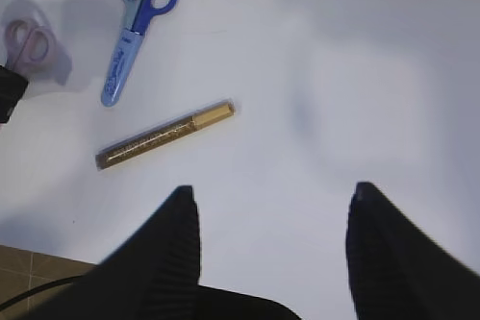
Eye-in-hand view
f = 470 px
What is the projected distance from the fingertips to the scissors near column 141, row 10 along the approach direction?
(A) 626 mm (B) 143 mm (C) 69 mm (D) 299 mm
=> D
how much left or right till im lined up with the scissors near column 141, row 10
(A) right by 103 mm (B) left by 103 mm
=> B
